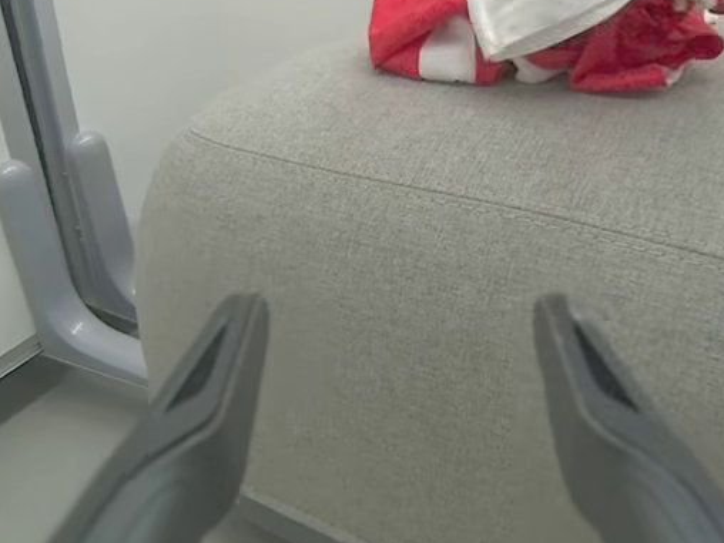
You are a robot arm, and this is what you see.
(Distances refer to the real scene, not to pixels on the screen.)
Find the distance between the spot at x=315, y=103 and the spot at x=428, y=26. Round it. Reply in plain English.
~7 cm
I want to know how far the spot at x=428, y=26 is from the camera. Round it. Reply in plain English.
It's 36 cm away.
how far past the spot at x=211, y=242 is the spot at x=54, y=80, depth-wise
Round it. Reply in plain English.
The spot at x=54, y=80 is 25 cm farther back.
